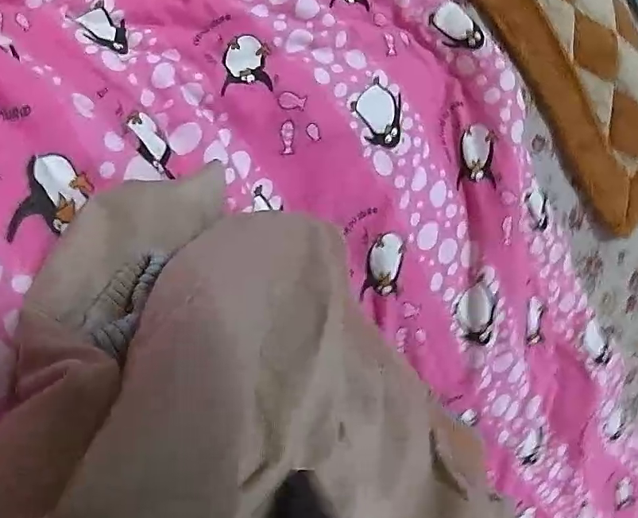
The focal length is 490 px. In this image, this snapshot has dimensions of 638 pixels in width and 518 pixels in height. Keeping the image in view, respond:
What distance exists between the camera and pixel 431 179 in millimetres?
406

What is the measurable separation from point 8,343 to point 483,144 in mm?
400

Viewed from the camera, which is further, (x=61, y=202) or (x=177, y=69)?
(x=177, y=69)

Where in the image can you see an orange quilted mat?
(574, 38)

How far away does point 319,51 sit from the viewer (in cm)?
36.1

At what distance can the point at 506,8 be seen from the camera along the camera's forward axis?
1.369ft

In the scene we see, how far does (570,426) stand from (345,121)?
1.345 ft

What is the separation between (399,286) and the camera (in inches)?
15.75

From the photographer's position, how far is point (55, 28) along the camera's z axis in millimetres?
253

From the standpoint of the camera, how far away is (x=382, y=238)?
0.385 metres

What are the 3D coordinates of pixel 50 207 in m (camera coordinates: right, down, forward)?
(-0.089, -0.021, 0.147)

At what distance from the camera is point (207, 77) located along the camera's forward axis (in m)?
0.323

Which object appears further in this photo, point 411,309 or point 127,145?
point 411,309

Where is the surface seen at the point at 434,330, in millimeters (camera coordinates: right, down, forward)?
(102, 58, 418)

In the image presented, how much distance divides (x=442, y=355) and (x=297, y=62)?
0.271 metres

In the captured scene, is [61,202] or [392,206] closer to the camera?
[61,202]

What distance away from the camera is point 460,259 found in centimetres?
42.2

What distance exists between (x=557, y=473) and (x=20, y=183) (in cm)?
59.7
